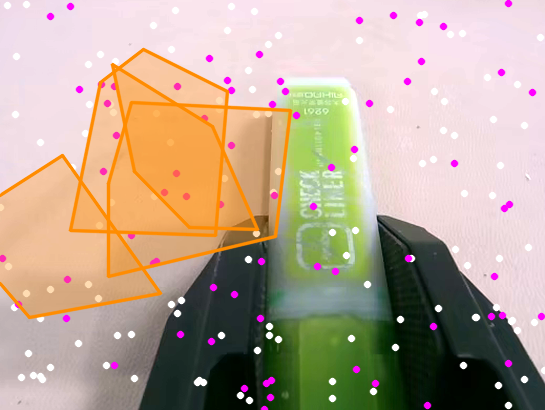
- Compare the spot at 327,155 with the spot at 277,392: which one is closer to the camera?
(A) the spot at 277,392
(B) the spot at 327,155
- (A) the spot at 277,392
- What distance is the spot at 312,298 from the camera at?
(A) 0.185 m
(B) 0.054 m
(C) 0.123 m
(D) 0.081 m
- (D) 0.081 m
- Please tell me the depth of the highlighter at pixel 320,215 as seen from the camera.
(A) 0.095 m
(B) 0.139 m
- (A) 0.095 m
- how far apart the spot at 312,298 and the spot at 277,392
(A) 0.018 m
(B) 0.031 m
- (A) 0.018 m
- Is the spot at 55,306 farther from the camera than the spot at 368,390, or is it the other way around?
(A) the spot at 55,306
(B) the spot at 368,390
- (A) the spot at 55,306
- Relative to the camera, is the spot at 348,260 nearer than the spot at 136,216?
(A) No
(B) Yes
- (B) Yes
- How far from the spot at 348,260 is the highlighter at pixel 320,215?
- 0.013 m.
